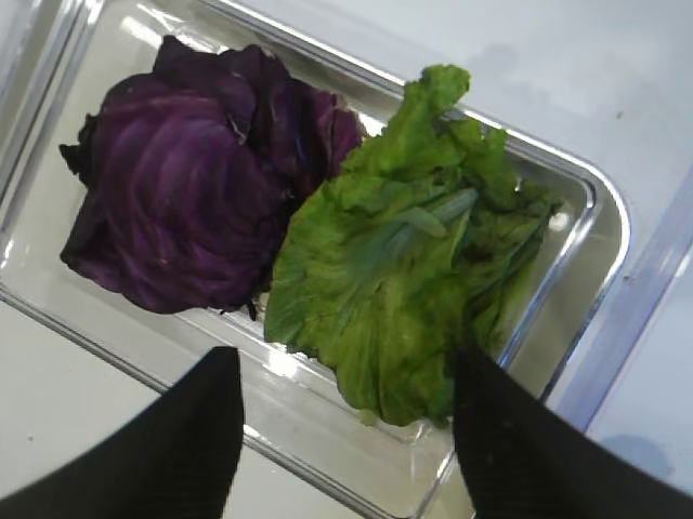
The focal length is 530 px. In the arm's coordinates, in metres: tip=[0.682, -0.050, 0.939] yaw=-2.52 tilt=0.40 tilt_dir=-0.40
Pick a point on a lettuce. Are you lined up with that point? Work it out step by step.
Lettuce: pixel (406, 266)
Where the gripper would land: (392, 324)
Offset right in the image: about 0.005 m
Offset up in the image: about 0.022 m
Image right, in the arm's axes = (cos(yaw), sin(yaw)) = (cos(-2.52), sin(-2.52)) = (-0.813, -0.582)
Image up, in the arm's axes = (-sin(yaw), cos(yaw)) = (0.582, -0.813)
Move = offset right * image right + offset up * image up = 0.005 * (-0.813, -0.582) + 0.022 * (0.582, -0.813) = (0.009, -0.021) m
Goal = tip + move = (0.682, -0.050) + (0.009, -0.021) = (0.691, -0.071) m
Length of the move = sqrt(0.009^2 + (-0.021)^2) = 0.023 m
Lined up (within 0.02 m)? 0.023 >= 0.02, so no
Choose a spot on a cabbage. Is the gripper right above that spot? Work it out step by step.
Cabbage: pixel (179, 178)
Where the gripper would land: (392, 324)
Offset right in the image: about -0.077 m
Offset up in the image: about 0.054 m
Image right, in the arm's axes = (cos(yaw), sin(yaw)) = (cos(-2.52), sin(-2.52)) = (-0.813, -0.582)
Image up, in the arm's axes = (-sin(yaw), cos(yaw)) = (0.582, -0.813)
Move = offset right * image right + offset up * image up = -0.077 * (-0.813, -0.582) + 0.054 * (0.582, -0.813) = (0.094, 0.001) m
Goal = tip + move = (0.682, -0.050) + (0.094, 0.001) = (0.776, -0.049) m
Length of the move = sqrt(0.094^2 + 0.001^2) = 0.094 m
Lined up (within 0.02 m)? 0.094 >= 0.02, so no
